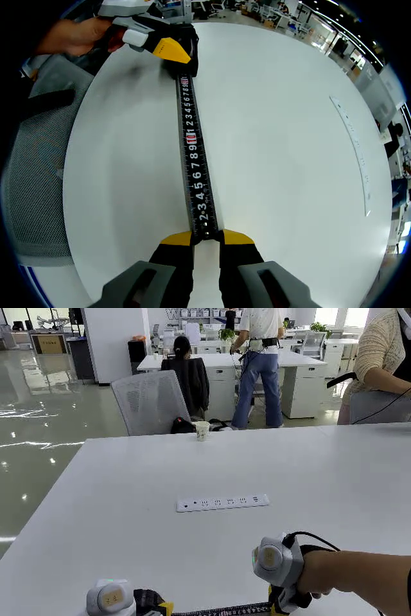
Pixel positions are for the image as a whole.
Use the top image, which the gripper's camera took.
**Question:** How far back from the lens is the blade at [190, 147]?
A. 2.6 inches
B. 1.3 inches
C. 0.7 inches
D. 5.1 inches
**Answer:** D

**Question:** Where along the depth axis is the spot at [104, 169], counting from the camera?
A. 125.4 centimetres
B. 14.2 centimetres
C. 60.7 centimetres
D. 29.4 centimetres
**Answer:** B

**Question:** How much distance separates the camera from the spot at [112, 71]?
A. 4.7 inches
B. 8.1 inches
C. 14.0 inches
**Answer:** B

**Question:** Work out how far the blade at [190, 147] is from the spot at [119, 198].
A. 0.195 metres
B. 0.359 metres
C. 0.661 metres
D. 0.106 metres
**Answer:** D

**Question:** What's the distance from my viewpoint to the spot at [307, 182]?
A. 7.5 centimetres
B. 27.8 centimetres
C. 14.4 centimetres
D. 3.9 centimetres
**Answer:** C

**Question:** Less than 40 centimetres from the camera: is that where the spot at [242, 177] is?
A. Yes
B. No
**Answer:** A

